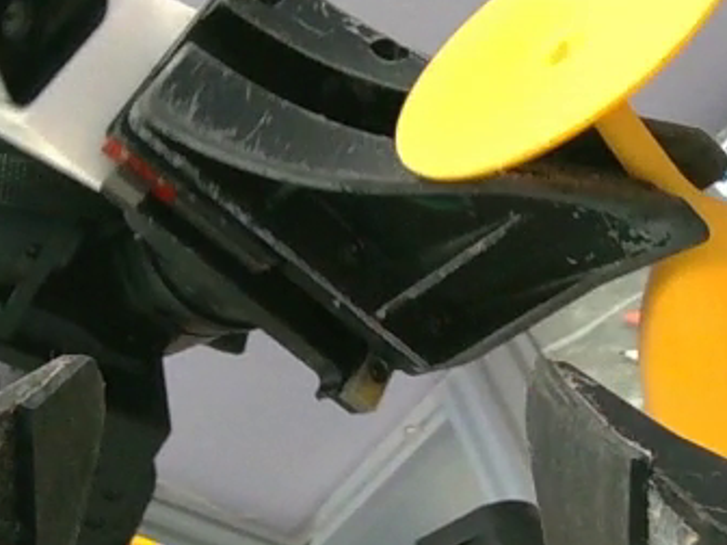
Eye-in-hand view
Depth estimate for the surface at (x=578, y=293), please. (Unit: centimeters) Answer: About 21.7 centimeters.
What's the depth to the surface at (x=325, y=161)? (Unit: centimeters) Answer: About 20.7 centimeters.
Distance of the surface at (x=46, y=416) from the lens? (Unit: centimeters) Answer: About 11.8 centimeters.
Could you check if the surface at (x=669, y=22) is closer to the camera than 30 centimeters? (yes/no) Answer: Yes.
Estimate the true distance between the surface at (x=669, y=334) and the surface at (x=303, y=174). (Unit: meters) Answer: About 0.087 meters.
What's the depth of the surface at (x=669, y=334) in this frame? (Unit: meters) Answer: About 0.206 meters.
